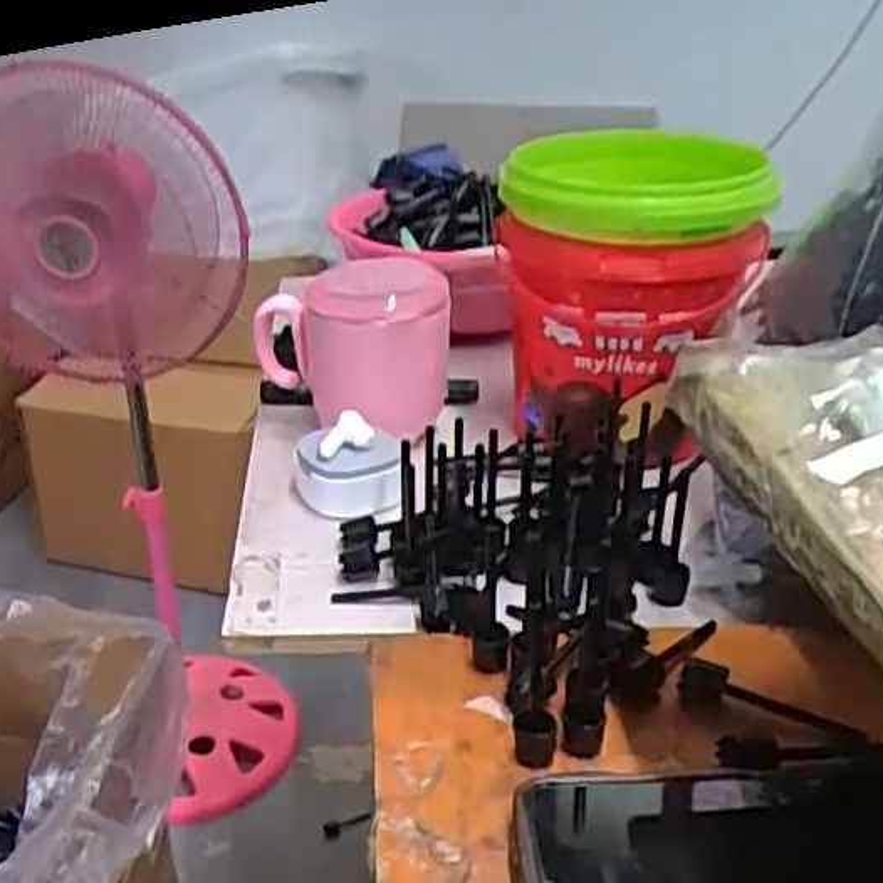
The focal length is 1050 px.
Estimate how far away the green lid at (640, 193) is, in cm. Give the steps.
Edges: (498, 186), (781, 186)
Physical size ≈ 14.2 cm
Size in the image = 781 - 498 = 283 px
Distance = focal length * physical size / size in the image = 1050 * 14.2 / 283 = 52.7 cm
